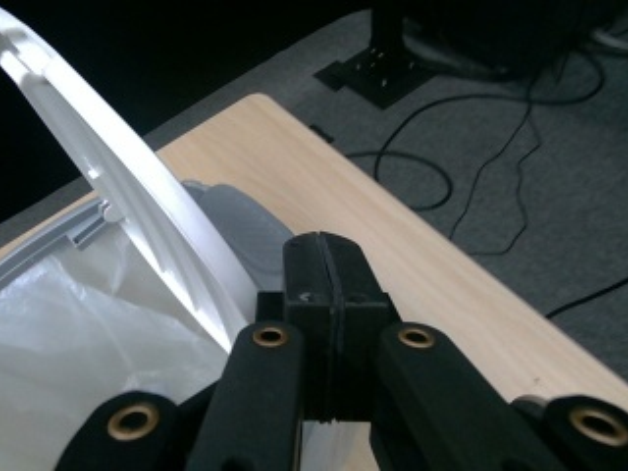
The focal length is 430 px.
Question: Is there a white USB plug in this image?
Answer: No

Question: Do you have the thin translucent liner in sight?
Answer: Yes

